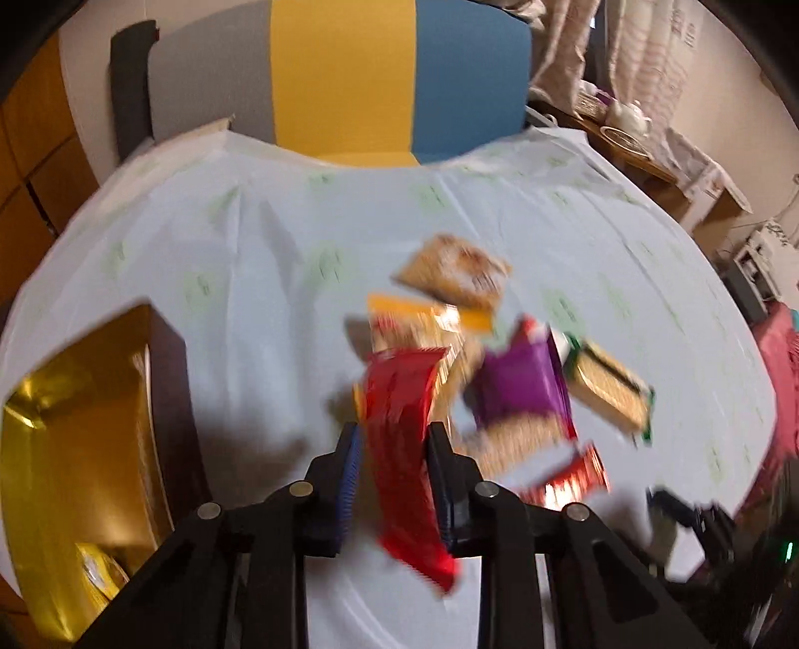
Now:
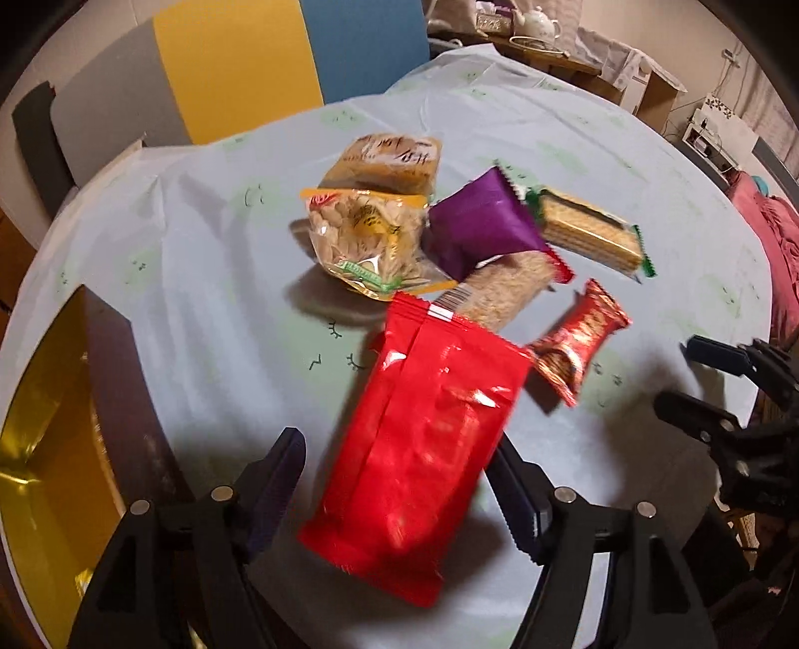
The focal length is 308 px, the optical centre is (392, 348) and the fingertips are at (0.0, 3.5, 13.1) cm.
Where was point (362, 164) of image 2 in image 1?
[438, 275]
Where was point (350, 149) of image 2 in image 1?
[430, 245]
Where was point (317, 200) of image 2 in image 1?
[381, 322]
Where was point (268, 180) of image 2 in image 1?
[346, 248]
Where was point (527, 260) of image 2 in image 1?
[545, 415]
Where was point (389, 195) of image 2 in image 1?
[450, 328]
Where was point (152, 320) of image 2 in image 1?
[207, 355]
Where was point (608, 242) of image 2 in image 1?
[621, 408]
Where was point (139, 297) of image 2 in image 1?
[198, 322]
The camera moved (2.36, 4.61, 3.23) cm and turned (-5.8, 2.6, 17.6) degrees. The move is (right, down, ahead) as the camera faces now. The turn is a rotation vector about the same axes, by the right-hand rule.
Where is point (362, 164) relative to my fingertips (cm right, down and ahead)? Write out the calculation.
Match in image 1: (438, 275)
Lens distortion: too large to triangulate
Depth ≈ 19.1 cm
Right of the camera ≈ -2.1 cm
Down from the camera ≈ -13.2 cm
From the fingertips = (right, down, depth) − fingertips = (-2.1, -13.2, 19.1) − (0.0, 3.5, 13.1) = (-2.1, -16.7, 6.0) cm
Is that point where the fingertips would close? no
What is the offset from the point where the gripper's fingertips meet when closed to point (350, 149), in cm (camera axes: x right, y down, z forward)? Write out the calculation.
Match in image 1: (430, 245)
Lens distortion: too large to triangulate
Depth ≈ 20.5 cm
Right of the camera ≈ -3.3 cm
Down from the camera ≈ -15.8 cm
From the fingertips = (right, down, depth) − fingertips = (-3.3, -15.8, 20.5) − (0.0, 3.5, 13.1) = (-3.3, -19.3, 7.4) cm
Is that point where the fingertips would close? no
